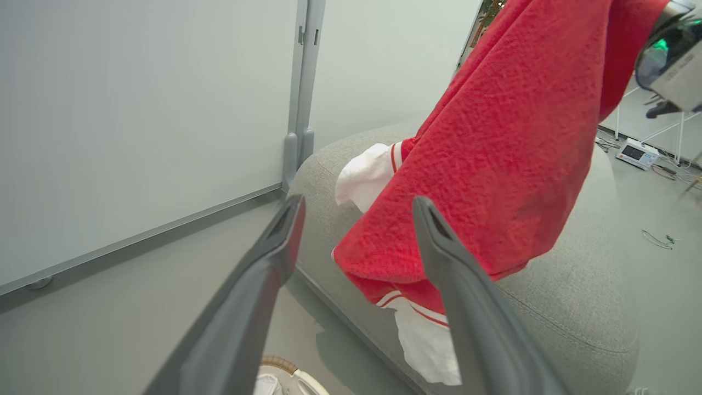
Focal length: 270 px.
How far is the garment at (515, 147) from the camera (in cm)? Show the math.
Actual size ≈ 14.0 cm
Opposite edges: (450, 83), (573, 204)
Apparent size = √((573 − 450)² + (204 − 83)²) = 173 px
Depth = focal length × actual size / apparent size = 270 × 14.0 / 173 = 21.8 cm
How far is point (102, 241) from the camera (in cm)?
51.0
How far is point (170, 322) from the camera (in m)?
0.500
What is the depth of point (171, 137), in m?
0.520
